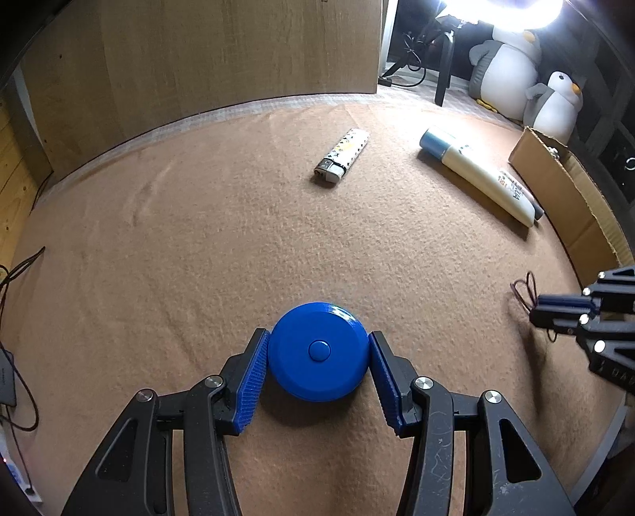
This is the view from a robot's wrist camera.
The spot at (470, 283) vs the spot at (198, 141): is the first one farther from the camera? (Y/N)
N
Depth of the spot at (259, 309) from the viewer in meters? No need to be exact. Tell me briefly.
The spot at (259, 309) sits about 0.14 m away.
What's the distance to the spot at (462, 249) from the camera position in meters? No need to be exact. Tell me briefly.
0.17 m, roughly.
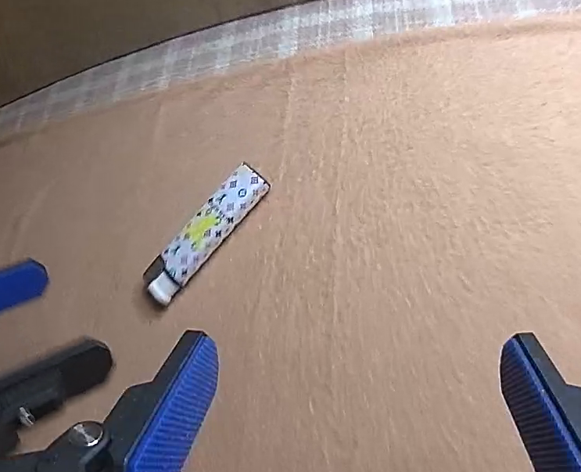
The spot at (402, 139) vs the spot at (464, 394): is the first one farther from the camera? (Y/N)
Y
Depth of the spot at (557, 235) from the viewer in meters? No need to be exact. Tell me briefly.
The spot at (557, 235) sits about 0.18 m away.
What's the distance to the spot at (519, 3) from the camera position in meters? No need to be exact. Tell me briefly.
0.23 m, roughly.
